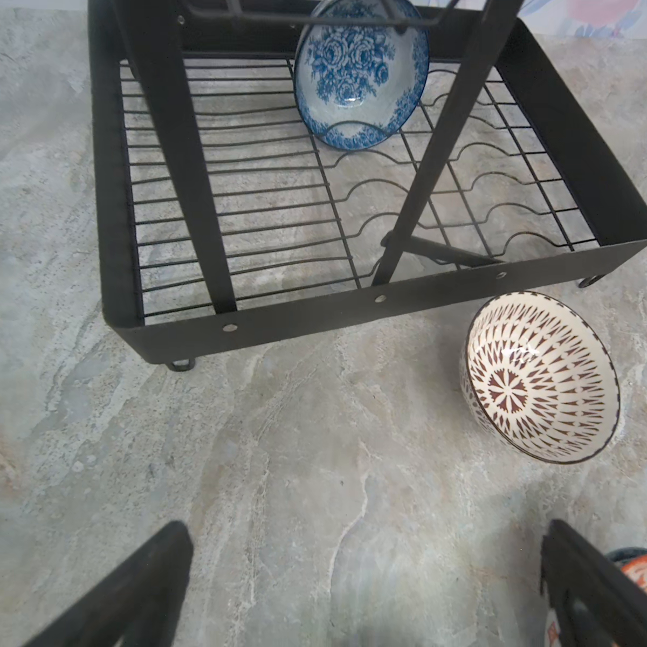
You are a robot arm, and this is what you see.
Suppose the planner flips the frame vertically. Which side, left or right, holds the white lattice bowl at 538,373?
Right.
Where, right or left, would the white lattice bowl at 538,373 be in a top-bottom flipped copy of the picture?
Right.
